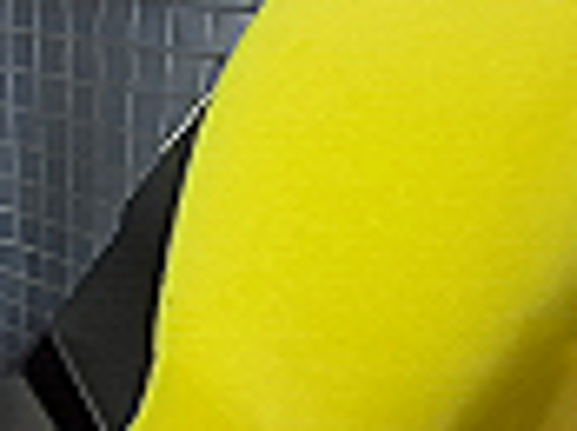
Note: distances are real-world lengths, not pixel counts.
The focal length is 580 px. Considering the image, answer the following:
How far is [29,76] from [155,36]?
210 millimetres

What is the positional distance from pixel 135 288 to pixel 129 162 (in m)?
0.305

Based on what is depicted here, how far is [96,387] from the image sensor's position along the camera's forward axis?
500 millimetres

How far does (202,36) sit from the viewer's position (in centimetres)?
64.2

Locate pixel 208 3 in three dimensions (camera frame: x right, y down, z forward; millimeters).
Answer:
(-86, -228, 629)

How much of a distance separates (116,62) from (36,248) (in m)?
0.311

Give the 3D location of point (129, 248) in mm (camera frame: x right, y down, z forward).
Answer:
(-128, 27, 456)

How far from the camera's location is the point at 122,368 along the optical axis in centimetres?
47.6

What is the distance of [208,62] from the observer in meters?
0.645

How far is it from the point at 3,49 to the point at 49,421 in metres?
0.518

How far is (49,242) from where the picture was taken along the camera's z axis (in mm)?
811

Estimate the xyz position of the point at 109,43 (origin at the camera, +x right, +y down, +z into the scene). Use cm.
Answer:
(-21.5, -20.6, 69.1)

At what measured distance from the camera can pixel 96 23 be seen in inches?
27.23

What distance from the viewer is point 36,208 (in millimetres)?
803

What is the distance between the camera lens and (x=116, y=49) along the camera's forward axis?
0.689m

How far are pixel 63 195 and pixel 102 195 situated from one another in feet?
0.228

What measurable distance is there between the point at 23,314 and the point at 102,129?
13.85 inches

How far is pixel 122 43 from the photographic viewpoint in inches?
26.90
